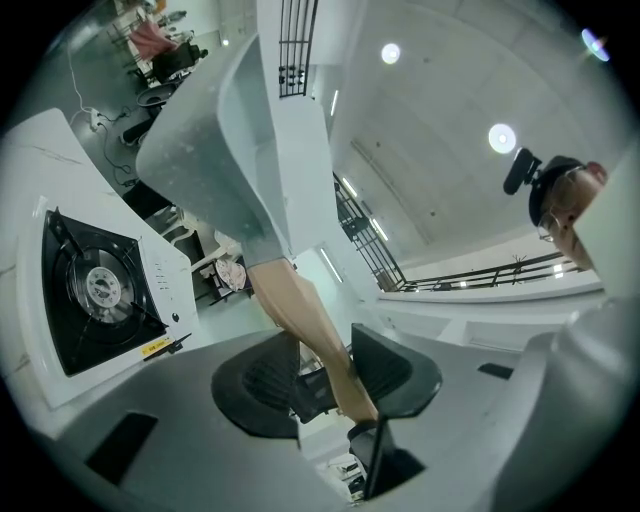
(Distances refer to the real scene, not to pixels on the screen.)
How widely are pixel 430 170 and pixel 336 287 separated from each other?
4650 mm

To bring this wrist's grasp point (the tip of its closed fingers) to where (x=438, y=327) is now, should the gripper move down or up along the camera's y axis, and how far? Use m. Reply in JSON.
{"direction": "down", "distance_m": 0.976}

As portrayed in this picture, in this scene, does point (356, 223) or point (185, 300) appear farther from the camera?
point (356, 223)

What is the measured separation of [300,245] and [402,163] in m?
4.711

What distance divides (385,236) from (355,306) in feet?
13.272

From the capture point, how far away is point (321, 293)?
4679 mm

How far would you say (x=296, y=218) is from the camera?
219.6 cm

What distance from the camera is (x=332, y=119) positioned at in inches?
181.29

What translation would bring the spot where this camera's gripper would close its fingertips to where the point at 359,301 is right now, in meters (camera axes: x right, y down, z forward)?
(1.219, 1.522, 4.727)

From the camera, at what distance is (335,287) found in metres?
4.810

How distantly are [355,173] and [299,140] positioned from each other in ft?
16.045

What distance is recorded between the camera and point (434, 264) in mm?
4052

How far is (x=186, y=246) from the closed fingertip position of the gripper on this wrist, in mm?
2340

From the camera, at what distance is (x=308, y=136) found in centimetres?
261.3

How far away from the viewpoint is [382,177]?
5.423 m

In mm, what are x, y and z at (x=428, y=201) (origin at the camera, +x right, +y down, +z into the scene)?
(3469, -1733, 4231)

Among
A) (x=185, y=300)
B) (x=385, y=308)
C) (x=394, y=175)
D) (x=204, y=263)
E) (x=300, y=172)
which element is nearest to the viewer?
(x=185, y=300)

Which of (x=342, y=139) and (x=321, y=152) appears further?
(x=342, y=139)

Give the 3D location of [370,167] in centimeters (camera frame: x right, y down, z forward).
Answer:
(199.9, -363.2, 567.1)

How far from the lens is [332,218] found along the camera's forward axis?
2339 mm

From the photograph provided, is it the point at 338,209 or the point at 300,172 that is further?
the point at 338,209

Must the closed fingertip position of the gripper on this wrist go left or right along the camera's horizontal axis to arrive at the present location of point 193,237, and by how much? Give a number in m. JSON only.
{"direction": "left", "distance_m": 1.944}

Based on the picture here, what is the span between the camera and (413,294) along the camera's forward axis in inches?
97.12

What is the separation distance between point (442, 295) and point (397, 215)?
15.742 ft

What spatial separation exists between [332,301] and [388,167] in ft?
17.030

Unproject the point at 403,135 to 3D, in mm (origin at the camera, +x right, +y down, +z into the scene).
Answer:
(2472, -3640, 3598)

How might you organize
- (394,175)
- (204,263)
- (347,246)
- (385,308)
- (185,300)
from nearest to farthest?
(185,300), (204,263), (385,308), (347,246), (394,175)
